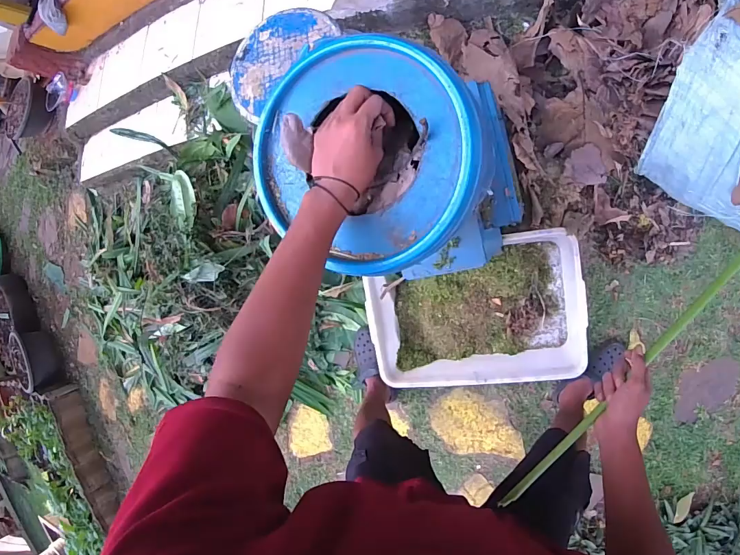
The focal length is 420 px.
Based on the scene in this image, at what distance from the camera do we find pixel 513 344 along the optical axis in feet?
4.174

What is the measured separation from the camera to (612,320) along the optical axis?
1147 millimetres

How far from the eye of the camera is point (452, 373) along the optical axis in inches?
49.79

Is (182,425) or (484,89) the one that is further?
(484,89)

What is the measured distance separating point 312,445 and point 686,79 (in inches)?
68.90

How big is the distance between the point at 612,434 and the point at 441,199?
384mm

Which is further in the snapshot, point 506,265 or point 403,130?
point 506,265

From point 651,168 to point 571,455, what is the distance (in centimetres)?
69.4

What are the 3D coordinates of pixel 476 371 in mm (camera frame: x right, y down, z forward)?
(317, 286, 1221)

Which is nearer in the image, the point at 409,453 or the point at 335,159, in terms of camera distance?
the point at 335,159

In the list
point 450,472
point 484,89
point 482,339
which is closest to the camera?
point 484,89

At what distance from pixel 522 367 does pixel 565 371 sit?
0.131m

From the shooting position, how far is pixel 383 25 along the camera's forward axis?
118.6 centimetres

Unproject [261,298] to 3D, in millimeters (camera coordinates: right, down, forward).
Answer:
(-106, 20, 405)

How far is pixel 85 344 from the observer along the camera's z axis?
7.040 ft

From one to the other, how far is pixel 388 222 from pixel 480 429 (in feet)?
3.624

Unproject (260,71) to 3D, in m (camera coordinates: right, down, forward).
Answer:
(-0.291, -0.514, 0.950)

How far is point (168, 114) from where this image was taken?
1501 millimetres

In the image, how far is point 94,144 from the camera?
171.2 cm

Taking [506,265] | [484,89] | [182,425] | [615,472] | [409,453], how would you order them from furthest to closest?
[506,265], [409,453], [484,89], [615,472], [182,425]

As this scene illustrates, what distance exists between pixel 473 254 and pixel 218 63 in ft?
3.952

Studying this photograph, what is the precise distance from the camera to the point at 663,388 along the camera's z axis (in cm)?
111.3

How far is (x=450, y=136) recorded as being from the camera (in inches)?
18.28
